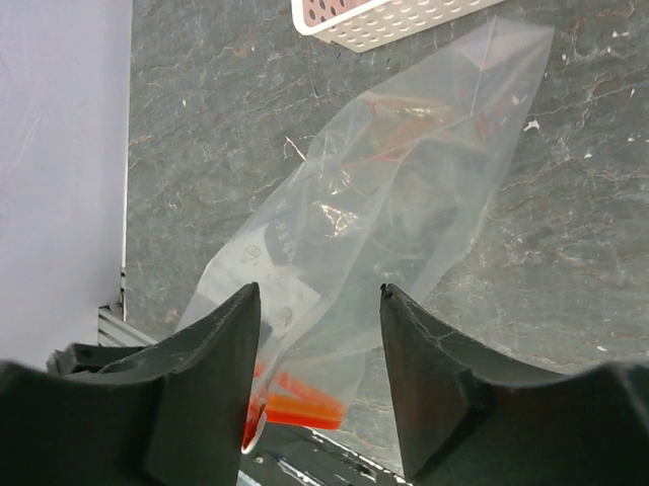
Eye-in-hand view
Question: With 50 centimetres more along my pointing direction, would I still be short of the basket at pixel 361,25?
Answer: No

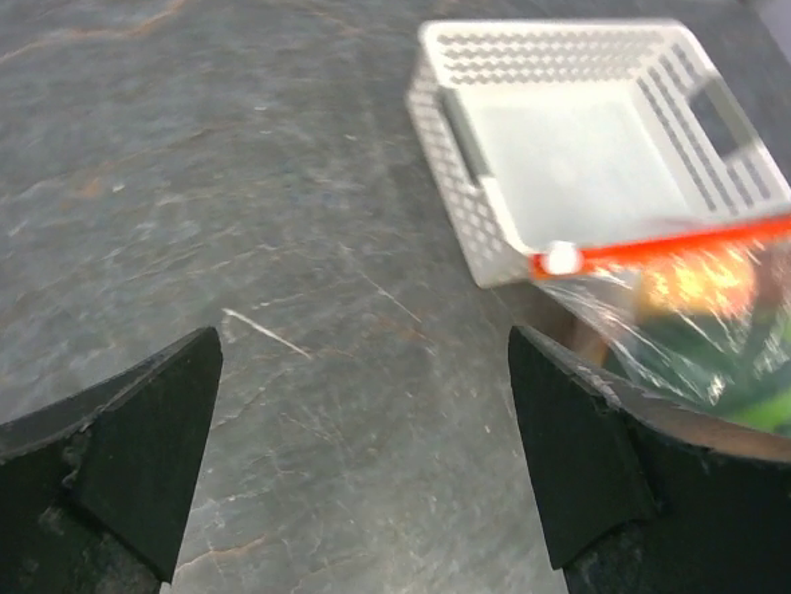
Question: With 27 centimetres more along my pointing direction, would I still be short of the perforated white basket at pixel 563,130?
Answer: Yes

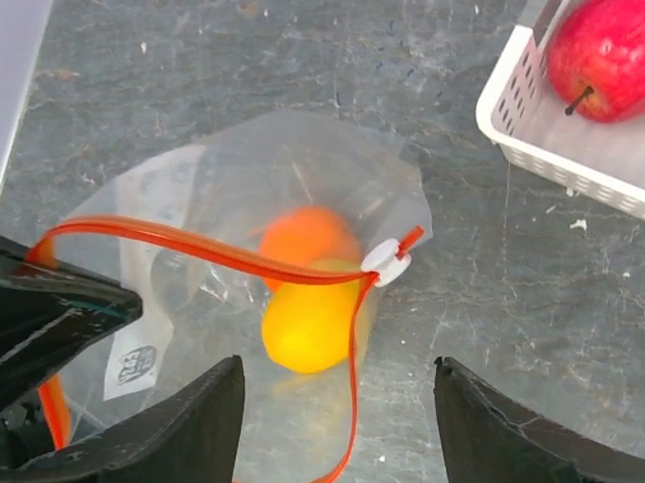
Question: With 13 centimetres more along my pointing direction, would I still be short of the lemon at pixel 306,319?
Answer: No

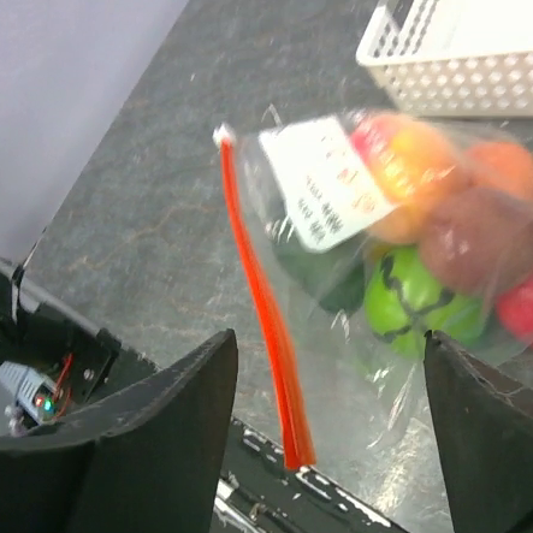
Question: With 17 centimetres more along my pointing direction, would I still be short of the perforated white basket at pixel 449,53?
Answer: Yes

